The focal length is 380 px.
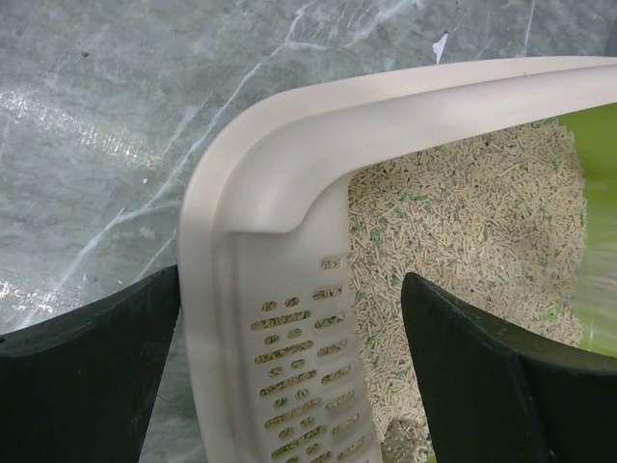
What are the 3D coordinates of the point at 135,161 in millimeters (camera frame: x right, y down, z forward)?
(-95, -40, 207)

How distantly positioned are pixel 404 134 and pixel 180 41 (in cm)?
14.8

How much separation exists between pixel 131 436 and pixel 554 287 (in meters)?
0.350

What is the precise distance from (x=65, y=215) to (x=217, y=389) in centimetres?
13.1

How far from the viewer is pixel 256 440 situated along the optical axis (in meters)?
0.138

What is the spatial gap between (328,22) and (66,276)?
0.220 meters

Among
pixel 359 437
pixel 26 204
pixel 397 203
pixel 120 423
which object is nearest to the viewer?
pixel 120 423

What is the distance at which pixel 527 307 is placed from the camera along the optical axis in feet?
1.024

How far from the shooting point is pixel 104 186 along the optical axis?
20.2cm

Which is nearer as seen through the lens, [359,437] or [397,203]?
[359,437]

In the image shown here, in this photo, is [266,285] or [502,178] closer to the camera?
[266,285]

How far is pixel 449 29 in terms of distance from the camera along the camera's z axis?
0.284 metres

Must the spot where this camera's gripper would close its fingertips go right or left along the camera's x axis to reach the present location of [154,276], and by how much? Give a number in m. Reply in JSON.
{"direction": "left", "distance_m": 0.047}

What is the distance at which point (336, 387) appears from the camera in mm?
157

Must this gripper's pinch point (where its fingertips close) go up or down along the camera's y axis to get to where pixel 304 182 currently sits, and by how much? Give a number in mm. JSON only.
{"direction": "up", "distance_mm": 36}

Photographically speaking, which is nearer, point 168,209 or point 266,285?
point 266,285

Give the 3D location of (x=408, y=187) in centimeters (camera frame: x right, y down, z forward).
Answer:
(6.9, -3.2, 25.7)

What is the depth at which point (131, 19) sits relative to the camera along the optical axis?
20.3 cm

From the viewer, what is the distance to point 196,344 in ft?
0.429

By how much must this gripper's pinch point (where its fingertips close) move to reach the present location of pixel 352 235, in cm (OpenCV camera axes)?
(3.4, -1.7, 8.9)

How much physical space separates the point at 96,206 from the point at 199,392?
0.125 m

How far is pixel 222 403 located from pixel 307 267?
2.25 inches

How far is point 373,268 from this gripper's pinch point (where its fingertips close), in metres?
0.107

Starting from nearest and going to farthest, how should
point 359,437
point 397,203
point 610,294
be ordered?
point 359,437 < point 397,203 < point 610,294

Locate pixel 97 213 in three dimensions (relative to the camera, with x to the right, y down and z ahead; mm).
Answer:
(-113, -11, 202)

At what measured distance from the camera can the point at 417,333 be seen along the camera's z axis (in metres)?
0.126

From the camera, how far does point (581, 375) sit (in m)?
0.051
